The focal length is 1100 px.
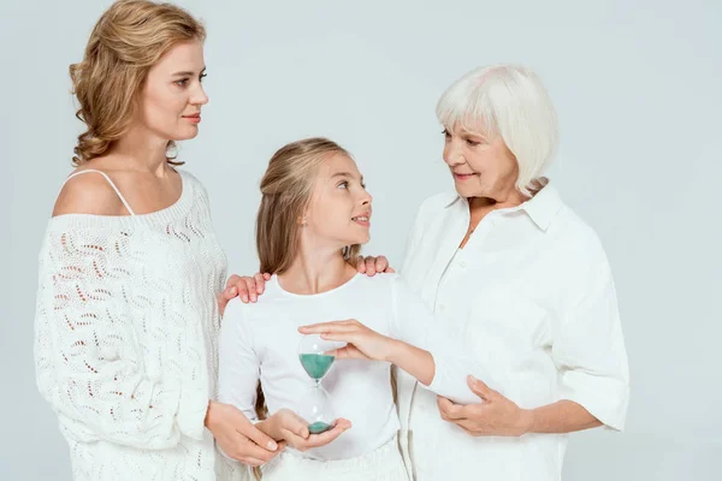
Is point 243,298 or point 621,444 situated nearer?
point 243,298

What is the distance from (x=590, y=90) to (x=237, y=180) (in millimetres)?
2019

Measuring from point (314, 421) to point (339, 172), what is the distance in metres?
0.79

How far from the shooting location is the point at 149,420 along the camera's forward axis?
9.91 feet

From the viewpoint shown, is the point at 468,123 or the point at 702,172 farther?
the point at 702,172

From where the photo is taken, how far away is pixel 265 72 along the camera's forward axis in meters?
5.99

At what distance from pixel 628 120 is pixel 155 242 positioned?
3.70 metres

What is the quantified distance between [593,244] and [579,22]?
3163mm

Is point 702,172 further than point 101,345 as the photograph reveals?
Yes

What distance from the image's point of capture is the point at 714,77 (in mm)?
6234

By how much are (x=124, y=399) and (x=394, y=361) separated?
0.74 metres

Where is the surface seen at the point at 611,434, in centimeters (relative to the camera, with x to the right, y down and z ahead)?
(139, 108, 611)

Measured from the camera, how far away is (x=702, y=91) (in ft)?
20.4

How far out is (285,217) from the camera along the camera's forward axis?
3.35 metres

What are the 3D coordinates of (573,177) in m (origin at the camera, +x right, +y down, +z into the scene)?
(1.17, -0.35, 6.09)

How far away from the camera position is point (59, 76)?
5.89 meters

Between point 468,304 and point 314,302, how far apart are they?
18.0 inches

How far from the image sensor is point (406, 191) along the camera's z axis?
5.86 m

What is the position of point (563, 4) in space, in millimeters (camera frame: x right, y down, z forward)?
(1124, -1311, 6121)

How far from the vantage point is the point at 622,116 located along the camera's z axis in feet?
20.2

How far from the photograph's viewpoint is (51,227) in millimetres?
3029
